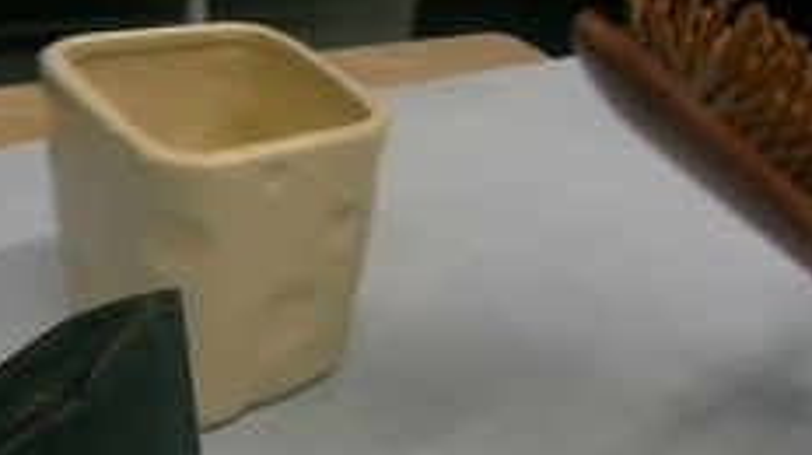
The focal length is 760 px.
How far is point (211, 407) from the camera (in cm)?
25.6
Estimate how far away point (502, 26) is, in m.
1.518
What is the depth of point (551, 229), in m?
0.427
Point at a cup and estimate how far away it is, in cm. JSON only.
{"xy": [166, 204], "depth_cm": 20.3}
